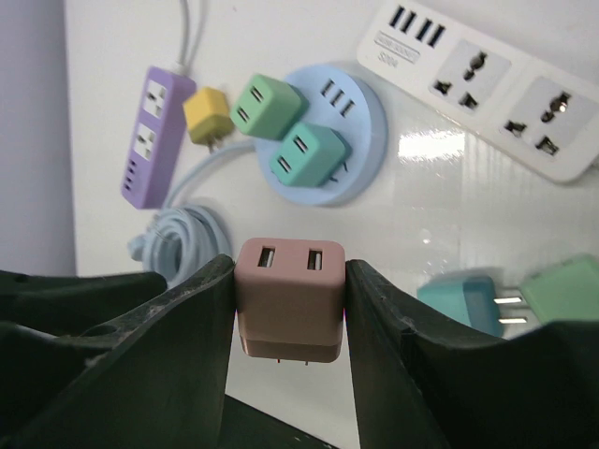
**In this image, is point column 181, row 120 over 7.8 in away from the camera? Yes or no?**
Yes.

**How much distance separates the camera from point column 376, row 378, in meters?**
0.09 m.

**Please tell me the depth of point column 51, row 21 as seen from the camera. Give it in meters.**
0.60 m.

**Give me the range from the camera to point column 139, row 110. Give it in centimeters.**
41 cm.

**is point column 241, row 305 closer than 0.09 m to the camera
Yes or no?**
No.

